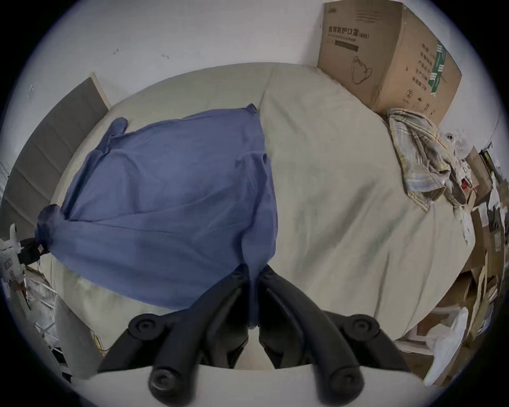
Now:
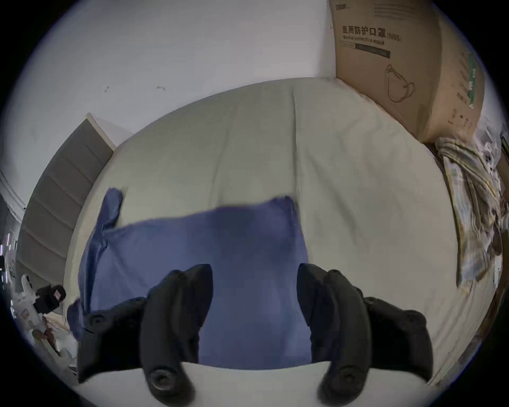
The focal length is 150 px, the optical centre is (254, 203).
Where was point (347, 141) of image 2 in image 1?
[303, 96]
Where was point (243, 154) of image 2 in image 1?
[228, 96]
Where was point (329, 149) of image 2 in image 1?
[288, 97]
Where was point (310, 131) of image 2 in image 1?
[277, 89]
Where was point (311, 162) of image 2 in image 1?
[273, 101]
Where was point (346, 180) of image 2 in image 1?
[295, 110]
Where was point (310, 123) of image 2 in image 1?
[279, 86]
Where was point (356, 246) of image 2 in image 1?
[296, 135]
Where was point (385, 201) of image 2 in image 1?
[322, 123]
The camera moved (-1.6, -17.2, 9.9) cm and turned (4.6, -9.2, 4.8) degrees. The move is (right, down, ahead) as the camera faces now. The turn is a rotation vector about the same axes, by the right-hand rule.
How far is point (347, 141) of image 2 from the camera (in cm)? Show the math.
In image 1: (303, 96)
Lens distortion: too large to triangulate
Depth ≈ 25.3 cm
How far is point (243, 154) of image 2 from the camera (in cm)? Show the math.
In image 1: (228, 96)
Lens distortion: too large to triangulate
Depth ≈ 28.6 cm
